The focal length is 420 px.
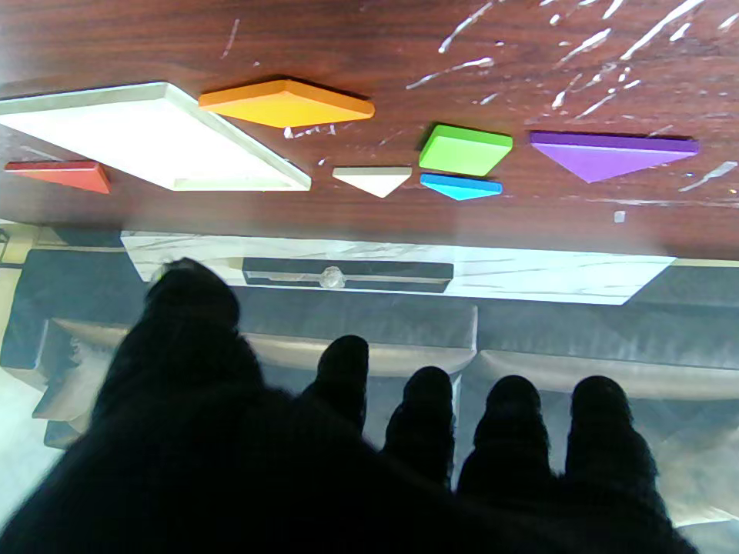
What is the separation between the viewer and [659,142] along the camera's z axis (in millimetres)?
230

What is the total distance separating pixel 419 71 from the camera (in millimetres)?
197

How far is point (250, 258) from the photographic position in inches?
28.99

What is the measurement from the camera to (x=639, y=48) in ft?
0.53

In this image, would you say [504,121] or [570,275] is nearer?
[504,121]

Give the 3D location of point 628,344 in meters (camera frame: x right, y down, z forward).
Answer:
(0.374, 0.097, 0.586)

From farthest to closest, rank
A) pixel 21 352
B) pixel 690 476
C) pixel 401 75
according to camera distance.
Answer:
pixel 21 352, pixel 690 476, pixel 401 75

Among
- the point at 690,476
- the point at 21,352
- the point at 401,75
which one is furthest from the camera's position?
the point at 21,352

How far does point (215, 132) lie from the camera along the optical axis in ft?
0.87

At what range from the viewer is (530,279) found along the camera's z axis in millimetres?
625

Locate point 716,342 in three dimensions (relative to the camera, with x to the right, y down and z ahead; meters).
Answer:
(0.482, 0.092, 0.555)

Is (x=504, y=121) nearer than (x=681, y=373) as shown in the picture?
Yes

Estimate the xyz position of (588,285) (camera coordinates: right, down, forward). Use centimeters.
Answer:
(32.4, 1.3, 60.3)

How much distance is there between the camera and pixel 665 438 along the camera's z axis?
554 millimetres

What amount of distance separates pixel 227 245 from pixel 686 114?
68.0cm

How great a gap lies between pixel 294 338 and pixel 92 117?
50.9 centimetres

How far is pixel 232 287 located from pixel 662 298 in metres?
0.70

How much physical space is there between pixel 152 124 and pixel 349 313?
0.48 meters

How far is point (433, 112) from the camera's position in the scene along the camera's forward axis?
0.756 feet

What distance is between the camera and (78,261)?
0.90 meters

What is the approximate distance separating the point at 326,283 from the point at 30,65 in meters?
0.51

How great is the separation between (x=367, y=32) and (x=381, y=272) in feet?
1.70

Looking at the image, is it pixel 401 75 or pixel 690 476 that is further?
pixel 690 476
